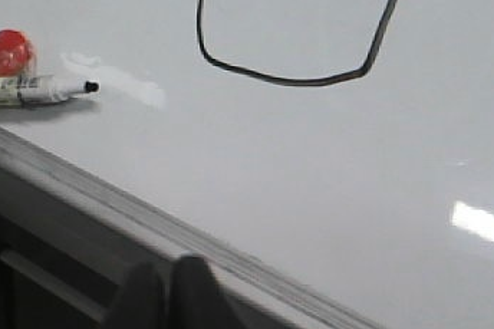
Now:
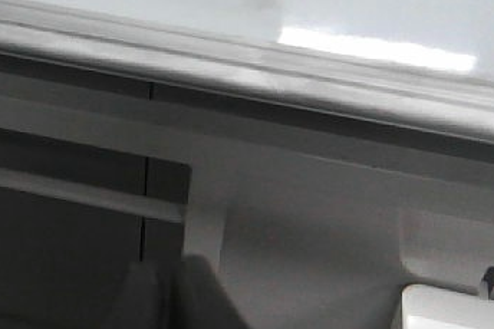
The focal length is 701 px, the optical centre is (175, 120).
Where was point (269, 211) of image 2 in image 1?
out of view
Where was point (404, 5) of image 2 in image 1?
out of view
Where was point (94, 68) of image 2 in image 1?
out of view
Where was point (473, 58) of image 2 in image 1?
out of view
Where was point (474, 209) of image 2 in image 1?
out of view
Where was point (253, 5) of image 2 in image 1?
out of view
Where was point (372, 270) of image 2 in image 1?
out of view
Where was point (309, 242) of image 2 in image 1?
out of view
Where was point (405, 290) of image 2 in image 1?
out of view
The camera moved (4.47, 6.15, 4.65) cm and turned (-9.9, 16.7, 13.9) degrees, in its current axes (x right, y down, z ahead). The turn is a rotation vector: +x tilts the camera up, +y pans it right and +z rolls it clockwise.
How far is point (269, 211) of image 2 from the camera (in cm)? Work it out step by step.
Same point in image 1: out of view, so can't triangulate
Estimated depth ≈ 33.9 cm
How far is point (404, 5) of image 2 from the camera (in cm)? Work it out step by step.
Same point in image 1: out of view, so can't triangulate
Estimated depth ≈ 24.9 cm
